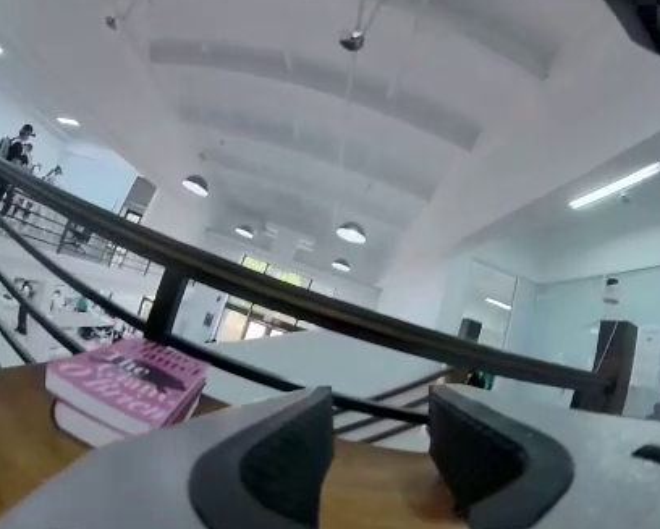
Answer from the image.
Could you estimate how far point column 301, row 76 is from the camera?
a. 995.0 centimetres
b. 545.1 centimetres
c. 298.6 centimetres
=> c. 298.6 centimetres
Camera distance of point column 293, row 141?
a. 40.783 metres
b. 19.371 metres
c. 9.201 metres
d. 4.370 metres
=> d. 4.370 metres
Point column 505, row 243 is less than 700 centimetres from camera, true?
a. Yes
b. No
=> a. Yes
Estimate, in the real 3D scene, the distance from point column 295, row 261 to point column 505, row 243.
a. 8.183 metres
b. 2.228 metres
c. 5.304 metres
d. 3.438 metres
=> c. 5.304 metres
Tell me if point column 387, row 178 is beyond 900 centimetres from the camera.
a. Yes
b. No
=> b. No
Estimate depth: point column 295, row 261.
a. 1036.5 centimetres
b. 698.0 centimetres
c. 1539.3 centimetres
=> b. 698.0 centimetres
